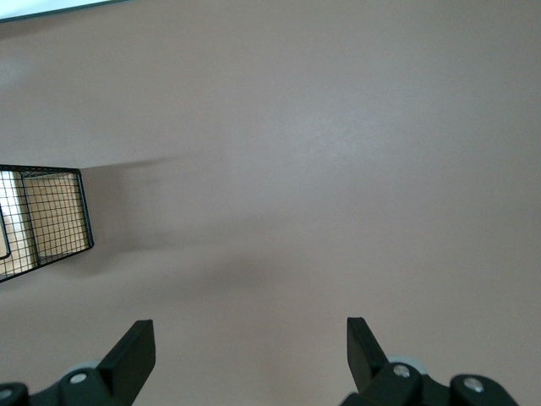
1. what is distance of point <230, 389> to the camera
Depth: 67.4 cm.
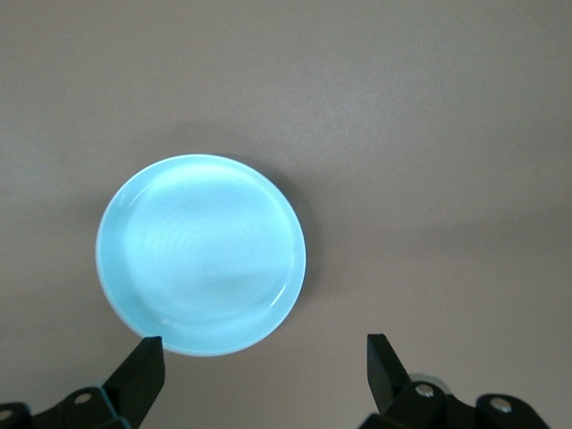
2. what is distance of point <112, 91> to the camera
Depth: 29.8 cm.
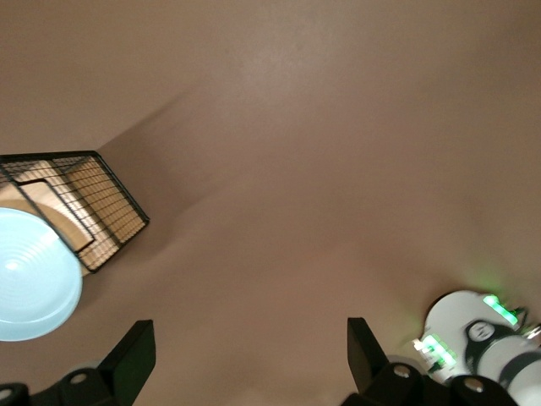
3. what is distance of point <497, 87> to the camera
Depth: 62.1 cm.
